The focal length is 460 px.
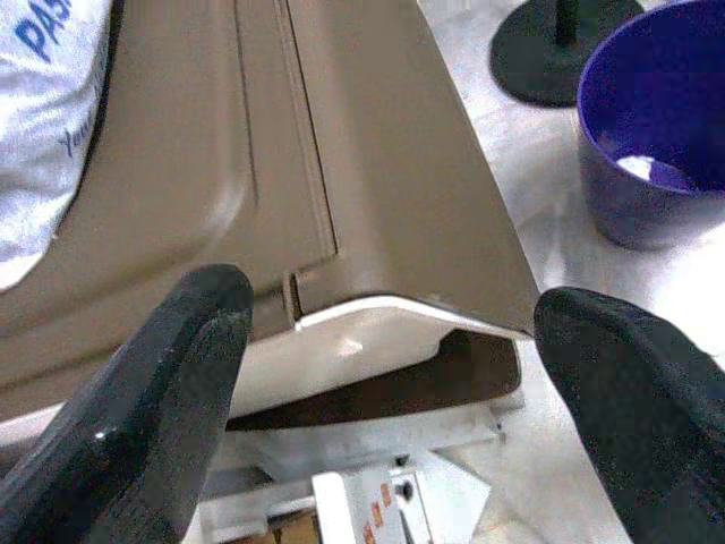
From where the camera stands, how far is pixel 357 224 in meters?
0.144

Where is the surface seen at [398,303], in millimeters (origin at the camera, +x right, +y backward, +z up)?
(10, -143, -9)

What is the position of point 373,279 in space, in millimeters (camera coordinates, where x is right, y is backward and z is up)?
(2, -139, -2)

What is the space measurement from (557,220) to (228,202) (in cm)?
76.2

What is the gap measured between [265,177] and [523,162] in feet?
2.623

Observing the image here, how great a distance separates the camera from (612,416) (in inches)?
2.97

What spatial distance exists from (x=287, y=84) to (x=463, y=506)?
725mm

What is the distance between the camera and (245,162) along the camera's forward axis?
0.575 ft

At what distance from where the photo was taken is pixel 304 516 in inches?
15.64

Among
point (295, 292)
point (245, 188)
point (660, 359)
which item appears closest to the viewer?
point (660, 359)

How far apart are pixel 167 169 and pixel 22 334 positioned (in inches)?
3.62

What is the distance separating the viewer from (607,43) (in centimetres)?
55.1

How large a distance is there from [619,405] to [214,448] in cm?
7.0

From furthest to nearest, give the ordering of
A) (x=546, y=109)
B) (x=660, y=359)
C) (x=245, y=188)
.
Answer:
1. (x=546, y=109)
2. (x=245, y=188)
3. (x=660, y=359)

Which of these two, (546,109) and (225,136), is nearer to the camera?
(225,136)

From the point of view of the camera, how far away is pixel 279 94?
172mm

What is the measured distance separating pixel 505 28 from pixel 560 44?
11.7 centimetres

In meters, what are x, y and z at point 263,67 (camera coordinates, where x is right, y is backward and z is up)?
(-0.040, -0.181, 0.080)

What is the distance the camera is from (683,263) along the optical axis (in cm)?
73.7

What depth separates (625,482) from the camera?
0.073 meters

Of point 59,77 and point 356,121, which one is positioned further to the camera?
point 59,77

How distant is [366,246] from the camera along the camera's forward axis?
142 millimetres

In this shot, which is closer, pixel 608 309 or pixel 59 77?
pixel 608 309
